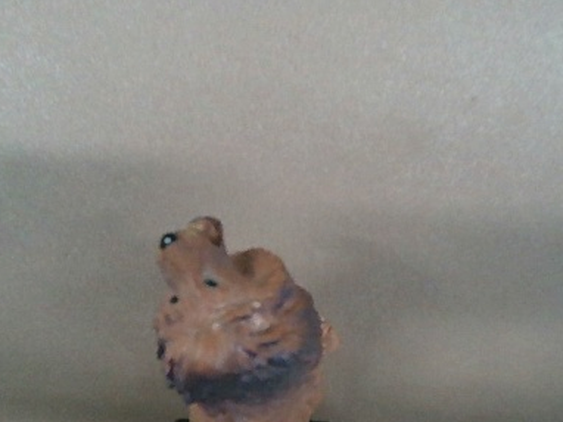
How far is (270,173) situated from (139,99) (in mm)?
43

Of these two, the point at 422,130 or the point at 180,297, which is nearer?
the point at 180,297

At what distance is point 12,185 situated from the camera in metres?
0.170

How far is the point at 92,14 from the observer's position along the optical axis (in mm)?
166

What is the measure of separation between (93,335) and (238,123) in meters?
0.079

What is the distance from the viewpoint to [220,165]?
0.171 m

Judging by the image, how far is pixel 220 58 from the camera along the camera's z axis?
169mm

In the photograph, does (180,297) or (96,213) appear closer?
(180,297)

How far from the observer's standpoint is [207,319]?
0.327ft

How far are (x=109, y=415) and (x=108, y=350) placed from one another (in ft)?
0.072

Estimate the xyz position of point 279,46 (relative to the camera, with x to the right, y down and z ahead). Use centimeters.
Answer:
(-0.1, -4.7, 16.9)

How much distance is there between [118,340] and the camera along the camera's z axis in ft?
0.575

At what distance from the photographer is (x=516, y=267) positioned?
0.177 m

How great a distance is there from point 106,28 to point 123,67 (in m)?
0.011

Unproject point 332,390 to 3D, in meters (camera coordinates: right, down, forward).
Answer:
(0.016, 0.057, 0.179)

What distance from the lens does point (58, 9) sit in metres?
0.166
